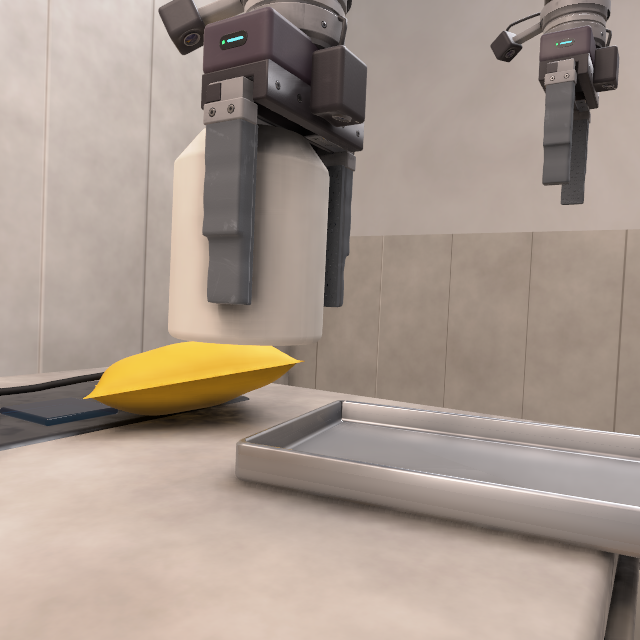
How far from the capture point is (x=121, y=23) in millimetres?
1423

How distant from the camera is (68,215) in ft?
4.36

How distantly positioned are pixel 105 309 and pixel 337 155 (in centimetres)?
119.1

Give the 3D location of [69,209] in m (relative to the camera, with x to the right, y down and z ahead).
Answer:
(-0.600, -0.264, 1.329)

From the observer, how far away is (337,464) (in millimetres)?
454

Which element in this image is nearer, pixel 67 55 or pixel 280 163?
pixel 280 163

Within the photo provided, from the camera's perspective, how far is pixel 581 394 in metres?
1.62

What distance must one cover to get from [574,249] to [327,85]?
1.51 m

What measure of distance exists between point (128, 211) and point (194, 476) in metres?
1.14

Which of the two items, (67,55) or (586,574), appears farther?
(67,55)

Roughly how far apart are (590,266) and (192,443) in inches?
54.51

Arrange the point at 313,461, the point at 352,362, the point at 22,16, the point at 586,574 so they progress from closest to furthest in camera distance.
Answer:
1. the point at 586,574
2. the point at 313,461
3. the point at 22,16
4. the point at 352,362

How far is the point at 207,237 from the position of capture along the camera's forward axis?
0.999ft

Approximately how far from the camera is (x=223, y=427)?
0.69 meters

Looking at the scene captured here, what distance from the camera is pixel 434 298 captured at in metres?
1.85

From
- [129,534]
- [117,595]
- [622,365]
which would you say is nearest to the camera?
[117,595]

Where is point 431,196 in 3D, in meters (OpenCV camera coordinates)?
(0.372, -0.412, 1.852)

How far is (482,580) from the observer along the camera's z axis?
1.095ft

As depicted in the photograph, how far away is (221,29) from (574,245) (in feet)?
5.07

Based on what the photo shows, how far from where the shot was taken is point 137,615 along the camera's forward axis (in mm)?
282

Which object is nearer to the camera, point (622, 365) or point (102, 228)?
point (102, 228)

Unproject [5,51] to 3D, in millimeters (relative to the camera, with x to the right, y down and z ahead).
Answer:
(-669, -571, 1182)

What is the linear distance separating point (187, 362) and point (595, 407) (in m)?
1.34
